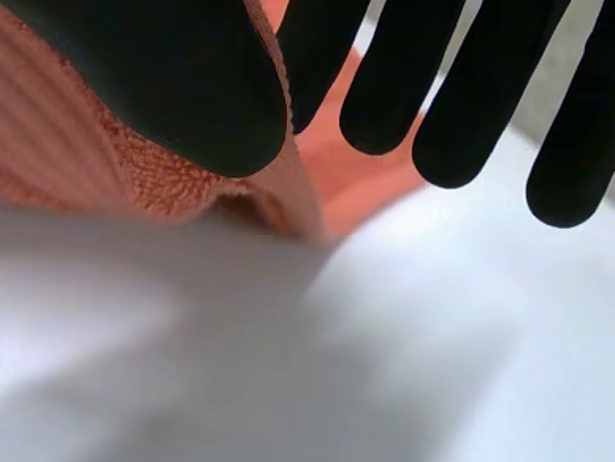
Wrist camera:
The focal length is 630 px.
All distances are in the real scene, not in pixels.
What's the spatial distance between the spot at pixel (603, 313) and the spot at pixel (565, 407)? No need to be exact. 11 cm
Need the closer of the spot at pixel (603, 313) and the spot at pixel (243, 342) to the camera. the spot at pixel (243, 342)
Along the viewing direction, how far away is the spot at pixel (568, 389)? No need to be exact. 25 cm
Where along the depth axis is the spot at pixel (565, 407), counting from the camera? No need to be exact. 24 cm
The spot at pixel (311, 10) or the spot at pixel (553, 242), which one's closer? the spot at pixel (311, 10)
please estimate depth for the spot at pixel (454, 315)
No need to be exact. 25 cm
